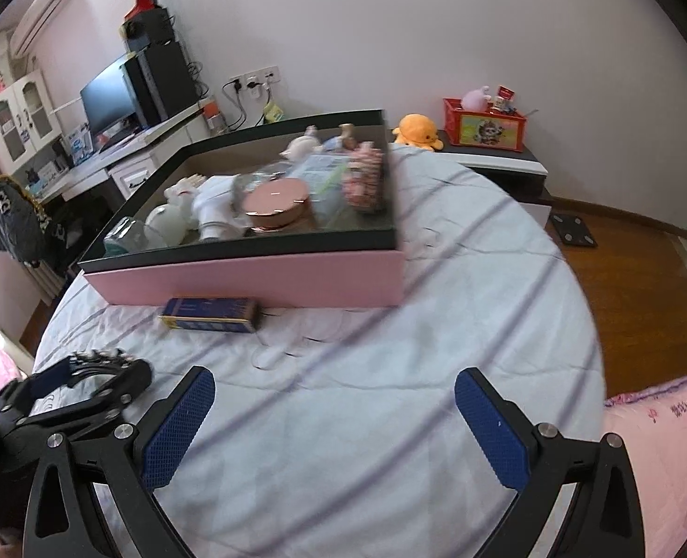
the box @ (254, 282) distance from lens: 17 cm
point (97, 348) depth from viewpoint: 18 cm
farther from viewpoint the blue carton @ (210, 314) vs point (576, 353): The blue carton @ (210, 314)
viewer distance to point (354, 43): 92 cm
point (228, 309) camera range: 18 cm
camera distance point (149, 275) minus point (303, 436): 5 cm
